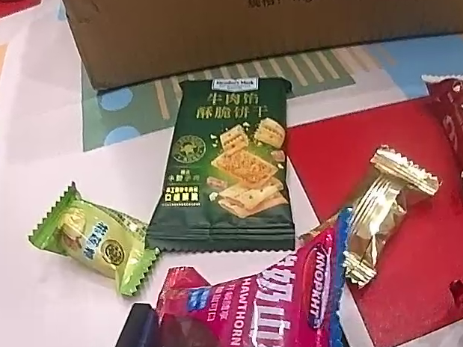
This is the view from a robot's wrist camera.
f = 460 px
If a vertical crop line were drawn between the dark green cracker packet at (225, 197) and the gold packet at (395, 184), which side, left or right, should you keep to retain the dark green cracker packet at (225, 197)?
Left
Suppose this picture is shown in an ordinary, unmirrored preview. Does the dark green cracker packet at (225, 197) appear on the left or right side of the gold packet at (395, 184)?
Left
